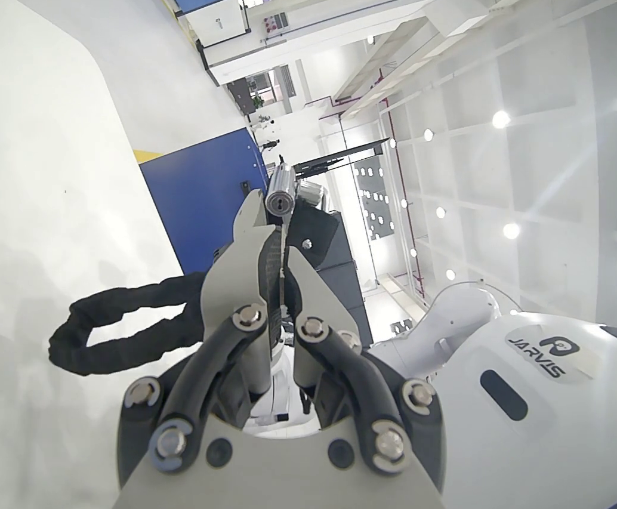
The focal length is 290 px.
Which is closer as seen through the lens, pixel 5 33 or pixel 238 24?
pixel 5 33

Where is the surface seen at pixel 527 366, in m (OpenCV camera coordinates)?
(0.235, 0.121, 0.314)

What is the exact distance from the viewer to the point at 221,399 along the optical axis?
75mm

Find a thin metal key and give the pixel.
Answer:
(282, 257)

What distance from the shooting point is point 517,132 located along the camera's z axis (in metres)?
4.482

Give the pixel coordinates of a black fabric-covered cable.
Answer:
(115,320)

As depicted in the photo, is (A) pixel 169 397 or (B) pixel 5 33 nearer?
(A) pixel 169 397

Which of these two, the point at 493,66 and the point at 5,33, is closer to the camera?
the point at 5,33

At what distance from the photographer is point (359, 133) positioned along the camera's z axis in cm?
723.6

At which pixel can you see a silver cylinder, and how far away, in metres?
(282, 200), 0.148 metres

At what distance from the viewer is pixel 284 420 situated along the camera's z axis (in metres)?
0.340

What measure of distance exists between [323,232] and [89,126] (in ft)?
1.370

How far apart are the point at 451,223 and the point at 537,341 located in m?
6.565

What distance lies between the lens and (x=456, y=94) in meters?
5.362

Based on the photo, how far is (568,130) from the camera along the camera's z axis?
12.455 ft

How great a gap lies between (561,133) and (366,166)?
394.0 centimetres

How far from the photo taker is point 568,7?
11.041 ft

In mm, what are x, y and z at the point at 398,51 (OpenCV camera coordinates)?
(1960, -4420, 6149)

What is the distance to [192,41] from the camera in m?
4.210

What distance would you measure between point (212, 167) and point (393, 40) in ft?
22.049
